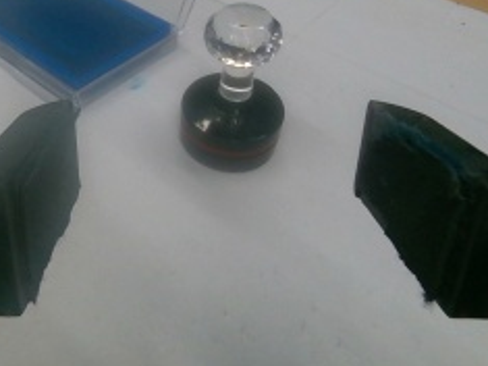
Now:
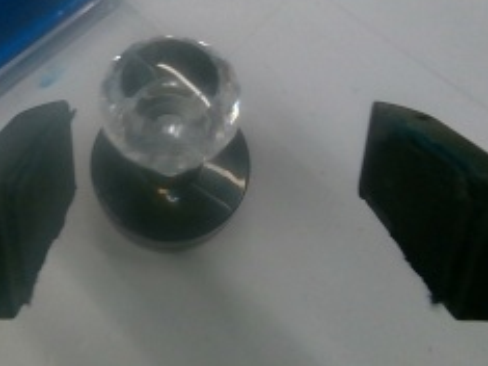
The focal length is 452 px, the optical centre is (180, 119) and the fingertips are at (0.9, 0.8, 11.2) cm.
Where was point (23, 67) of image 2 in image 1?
[118, 77]
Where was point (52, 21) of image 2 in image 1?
[138, 49]
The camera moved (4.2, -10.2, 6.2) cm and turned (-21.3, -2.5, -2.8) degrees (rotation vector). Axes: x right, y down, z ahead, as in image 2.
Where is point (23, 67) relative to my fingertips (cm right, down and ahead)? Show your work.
Same point in image 1: (118, 77)
Lens distortion: small
Corrected for the turn = (118, 77) rotated by (21.3, 2.5, 2.8) degrees = (139, -110)
Shift in y = -110 - 67 = -177 px
Pixels from centre = -110 - 119 = -229 px
Depth = (focal length * move down - pixels from centre * move ahead) / shift = (452 * (-10.2) - (-229) * 6.2) / (-177) = (-4610.4 - (-1419.8)) / (-177) = -3190.6 / (-177) = 18.0 cm
Right of the camera = (x - centre x) * depth / focal length = (23 - 180) * 18.0 / 452 = -6.3 cm
Down from the camera = (y - centre y) * depth / focal length = (67 - 119) * 18.0 / 452 = -2.1 cm
From the fingertips = (right, down, depth) - fingertips = (-6.3, -2.1, 18.0) - (0.9, 0.8, 11.2) = (-7.2, -2.9, 6.8) cm
Would closing now pinch that exact spot? no
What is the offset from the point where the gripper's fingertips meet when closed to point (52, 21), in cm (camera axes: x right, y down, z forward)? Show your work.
Same point in image 1: (138, 49)
Lens distortion: small
Corrected for the turn = (138, 49) rotated by (21.3, 2.5, 2.8) degrees = (162, -144)
Shift in y = -144 - 21 = -165 px
Pixels from centre = -144 - 119 = -263 px
Depth = (focal length * move down - pixels from centre * move ahead) / shift = (452 * (-10.2) - (-263) * 6.2) / (-165) = (-4610.4 - (-1630.6)) / (-165) = -2979.8 / (-165) = 18.1 cm
Right of the camera = (x - centre x) * depth / focal length = (52 - 180) * 18.1 / 452 = -5.1 cm
Down from the camera = (y - centre y) * depth / focal length = (21 - 119) * 18.1 / 452 = -3.9 cm
From the fingertips = (right, down, depth) - fingertips = (-5.1, -3.9, 18.1) - (0.9, 0.8, 11.2) = (-6.0, -4.7, 6.9) cm
Would closing now pinch that exact spot? no
